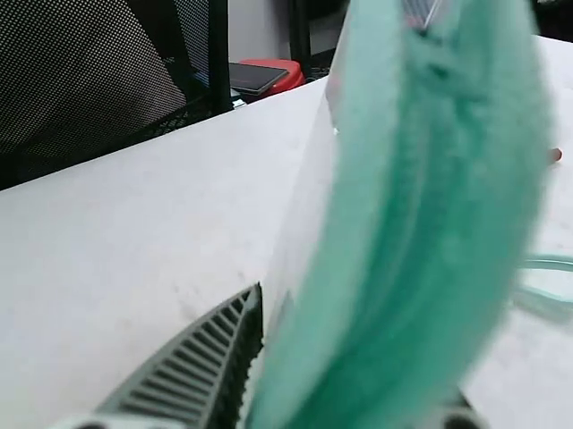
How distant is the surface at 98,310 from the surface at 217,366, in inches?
9.3 inches
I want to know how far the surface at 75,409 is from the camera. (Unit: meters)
0.236 meters
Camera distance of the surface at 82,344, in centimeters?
27.3 centimeters
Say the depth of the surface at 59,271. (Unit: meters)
0.332 meters
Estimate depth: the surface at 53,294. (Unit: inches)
12.3 inches
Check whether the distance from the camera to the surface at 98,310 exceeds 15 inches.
No
